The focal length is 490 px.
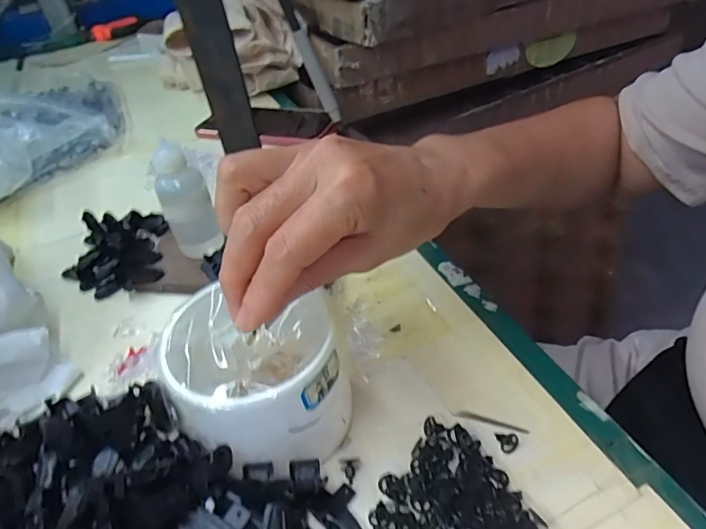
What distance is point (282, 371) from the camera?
0.22 metres

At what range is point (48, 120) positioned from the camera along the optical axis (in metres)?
0.56

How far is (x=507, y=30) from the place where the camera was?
68.0 cm

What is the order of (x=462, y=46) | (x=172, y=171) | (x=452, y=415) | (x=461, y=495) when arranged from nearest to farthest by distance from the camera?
(x=461, y=495) < (x=452, y=415) < (x=172, y=171) < (x=462, y=46)

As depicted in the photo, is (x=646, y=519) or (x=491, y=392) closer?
(x=646, y=519)

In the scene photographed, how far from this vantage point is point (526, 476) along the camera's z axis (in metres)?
0.24

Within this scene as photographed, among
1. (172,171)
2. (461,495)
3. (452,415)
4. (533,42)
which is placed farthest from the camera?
(533,42)

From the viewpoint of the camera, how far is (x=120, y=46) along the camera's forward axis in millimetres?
878

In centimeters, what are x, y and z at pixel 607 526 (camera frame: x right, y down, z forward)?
(11.6, 11.9, 21.9)

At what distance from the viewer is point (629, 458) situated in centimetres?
24.1

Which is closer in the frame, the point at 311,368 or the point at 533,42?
the point at 311,368

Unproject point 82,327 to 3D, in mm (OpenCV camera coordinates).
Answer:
(-192, 45, 352)

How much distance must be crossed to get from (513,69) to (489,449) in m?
0.64

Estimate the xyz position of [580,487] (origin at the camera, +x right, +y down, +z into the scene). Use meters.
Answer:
(0.110, 0.107, 0.233)

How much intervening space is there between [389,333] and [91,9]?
1.02 metres

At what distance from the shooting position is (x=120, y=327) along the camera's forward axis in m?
0.34

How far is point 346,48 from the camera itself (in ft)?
1.94

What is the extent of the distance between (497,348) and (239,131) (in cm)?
21.6

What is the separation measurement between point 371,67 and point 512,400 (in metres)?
0.47

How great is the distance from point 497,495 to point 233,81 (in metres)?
0.26

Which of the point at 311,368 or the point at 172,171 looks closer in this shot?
the point at 311,368

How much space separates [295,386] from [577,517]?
0.473 ft

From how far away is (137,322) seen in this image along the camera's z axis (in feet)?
1.14
